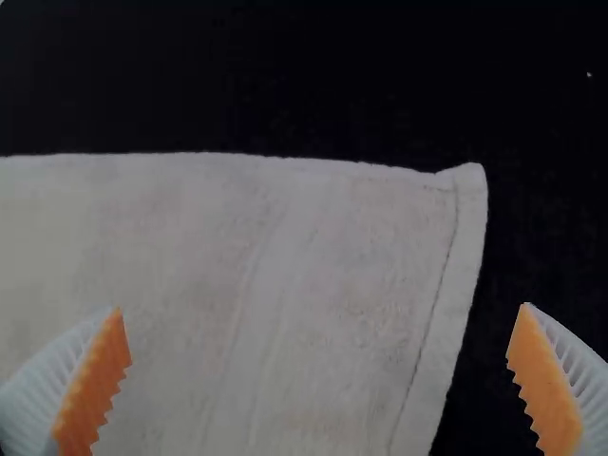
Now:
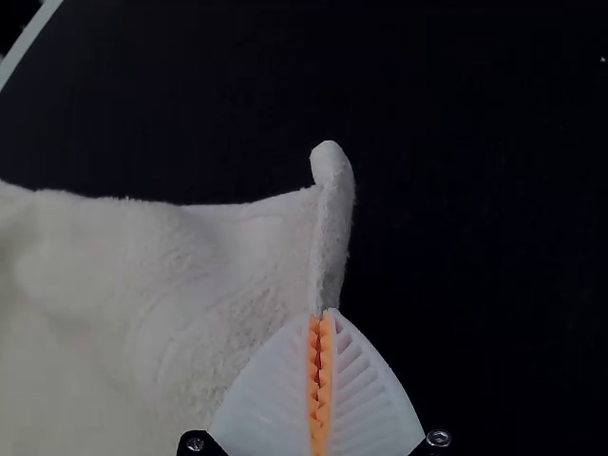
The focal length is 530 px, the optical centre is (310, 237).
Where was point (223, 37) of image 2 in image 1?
[182, 40]
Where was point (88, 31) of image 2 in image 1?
[28, 34]
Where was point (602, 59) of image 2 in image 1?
[588, 74]
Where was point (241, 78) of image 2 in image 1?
[206, 82]
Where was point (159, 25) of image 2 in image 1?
[107, 26]
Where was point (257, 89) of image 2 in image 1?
[226, 94]
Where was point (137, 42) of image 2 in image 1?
[83, 44]
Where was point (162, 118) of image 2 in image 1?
[118, 123]
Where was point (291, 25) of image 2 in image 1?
[257, 28]
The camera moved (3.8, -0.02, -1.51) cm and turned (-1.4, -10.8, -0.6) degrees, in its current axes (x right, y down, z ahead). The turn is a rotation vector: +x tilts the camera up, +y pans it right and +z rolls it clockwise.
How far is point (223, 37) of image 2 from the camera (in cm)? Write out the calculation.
Same point in image 1: (182, 40)
Lens distortion: too large to triangulate
Depth by eye ≈ 34.5 cm
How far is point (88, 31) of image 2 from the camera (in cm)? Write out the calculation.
Same point in image 1: (28, 34)
Lens distortion: too large to triangulate
Depth by eye ≈ 50.5 cm
